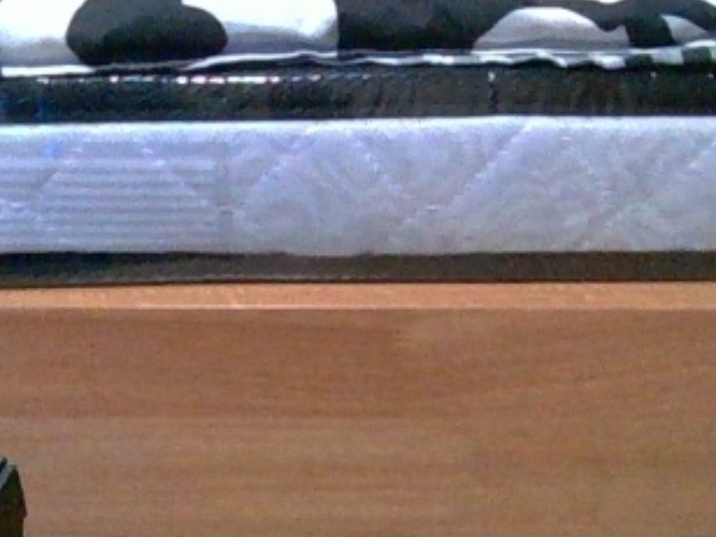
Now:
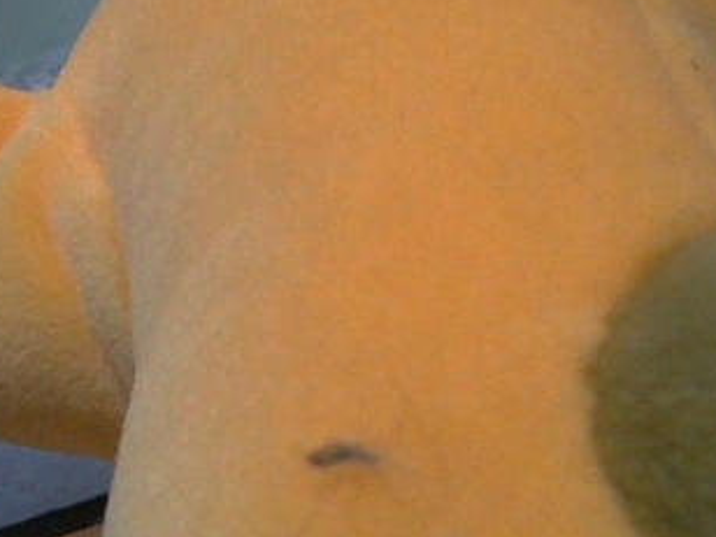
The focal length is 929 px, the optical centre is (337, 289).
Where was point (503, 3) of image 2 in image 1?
out of view
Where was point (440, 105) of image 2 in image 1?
out of view
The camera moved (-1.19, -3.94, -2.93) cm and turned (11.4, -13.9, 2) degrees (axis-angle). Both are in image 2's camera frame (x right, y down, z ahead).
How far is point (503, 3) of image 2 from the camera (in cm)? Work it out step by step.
Same point in image 1: out of view, so can't triangulate
Depth ≈ 7.4 cm
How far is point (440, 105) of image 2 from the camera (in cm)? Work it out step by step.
Same point in image 1: out of view, so can't triangulate
Depth ≈ 6.8 cm
